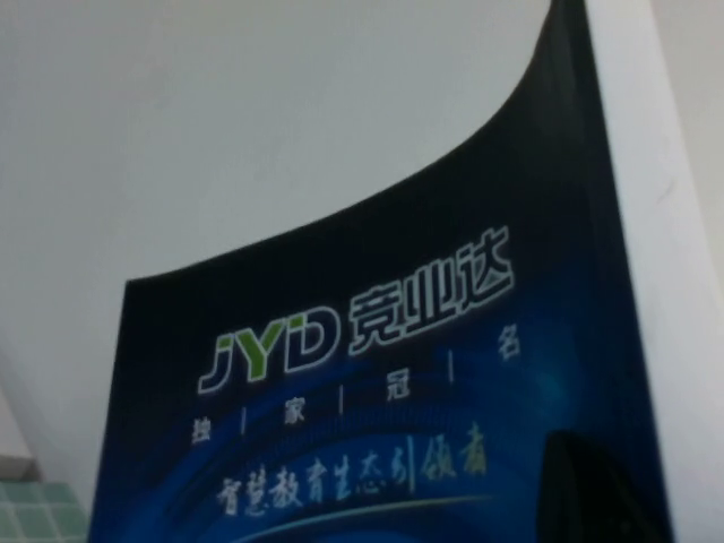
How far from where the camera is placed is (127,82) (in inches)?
29.52

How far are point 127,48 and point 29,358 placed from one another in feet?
1.309

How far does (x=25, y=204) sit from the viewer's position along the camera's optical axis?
0.858 m

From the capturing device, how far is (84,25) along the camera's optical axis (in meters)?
0.777

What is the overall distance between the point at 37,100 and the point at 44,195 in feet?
0.366

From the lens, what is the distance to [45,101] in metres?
0.807

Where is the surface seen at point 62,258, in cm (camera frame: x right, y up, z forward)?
(-35.5, 2.6, 84.1)

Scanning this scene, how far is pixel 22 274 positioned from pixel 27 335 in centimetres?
7.9

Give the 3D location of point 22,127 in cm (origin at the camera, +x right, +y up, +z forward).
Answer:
(-40.0, 18.5, 83.3)

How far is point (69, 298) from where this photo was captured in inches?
32.89

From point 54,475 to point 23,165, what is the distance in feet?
1.233

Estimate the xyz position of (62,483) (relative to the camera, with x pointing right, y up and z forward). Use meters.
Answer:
(-0.341, -0.239, 0.808)

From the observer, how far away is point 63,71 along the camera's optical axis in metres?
0.793

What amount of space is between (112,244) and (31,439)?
27.0cm

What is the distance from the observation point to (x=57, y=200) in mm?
819

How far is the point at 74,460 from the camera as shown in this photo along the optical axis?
0.798m

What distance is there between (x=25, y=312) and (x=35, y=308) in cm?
2.1

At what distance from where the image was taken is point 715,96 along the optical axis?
1.576ft
